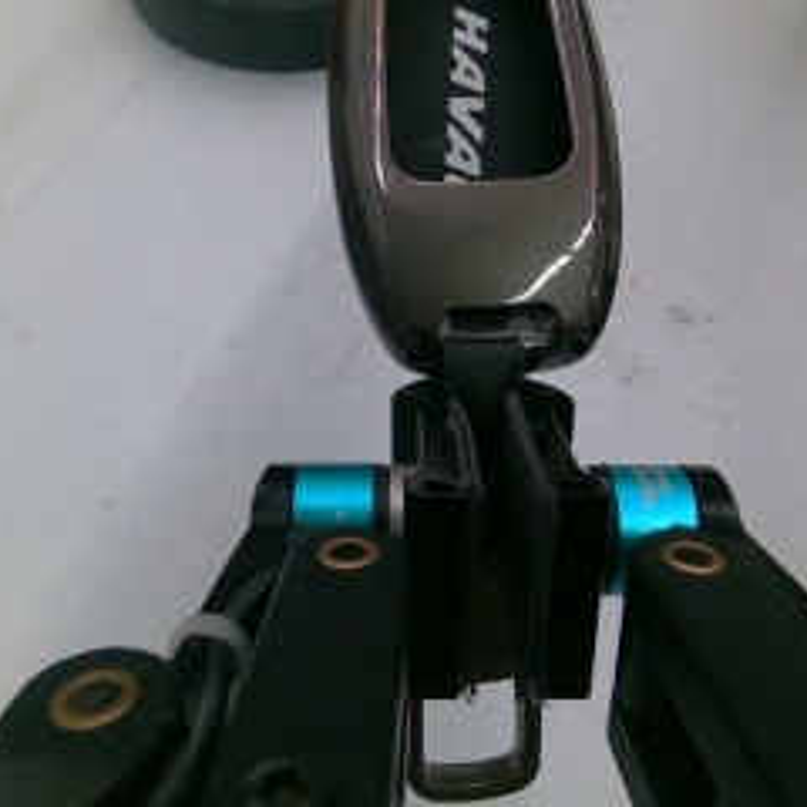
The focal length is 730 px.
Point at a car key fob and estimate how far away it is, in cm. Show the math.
Position in the image: (469, 105)
Edge pixels: (337, 186), (617, 186)
Apparent size = 617 - 337 = 280 px
Actual size ~ 3.5 cm
Distance = focal length * actual size / apparent size = 730 * 3.5 / 280 = 9.1 cm
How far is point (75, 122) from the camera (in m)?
0.30
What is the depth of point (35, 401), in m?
0.24
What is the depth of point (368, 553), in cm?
7.0
